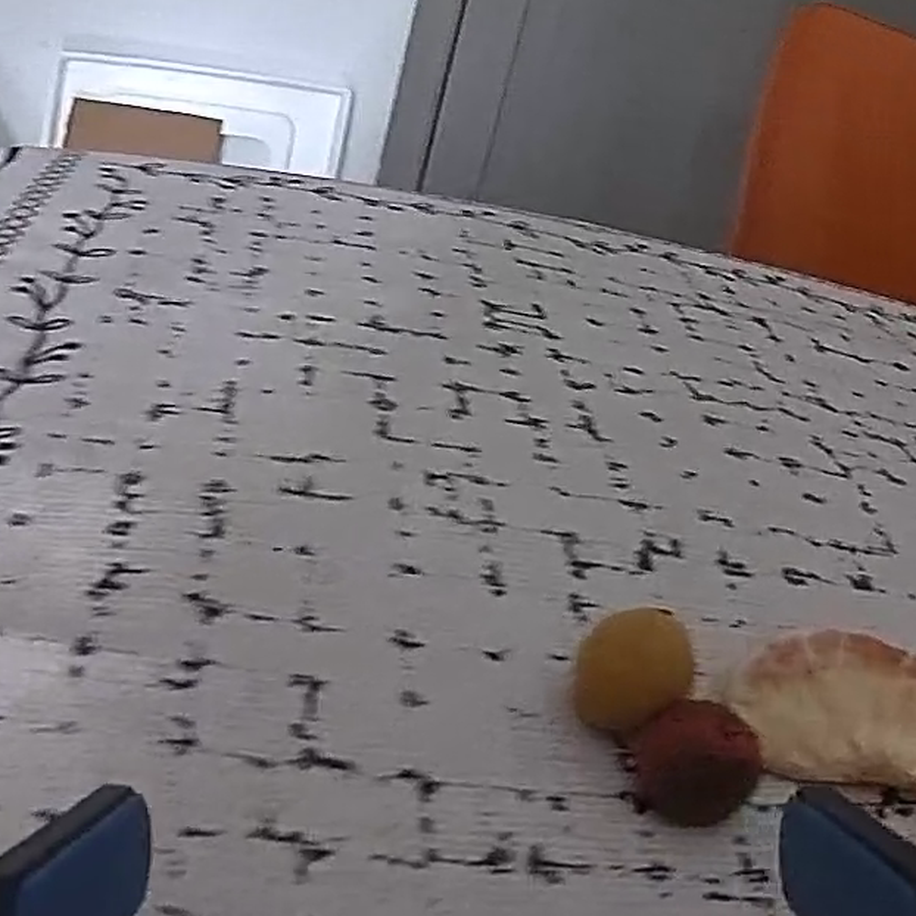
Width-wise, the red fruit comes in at 0.026 m.
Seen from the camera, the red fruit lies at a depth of 0.207 m.
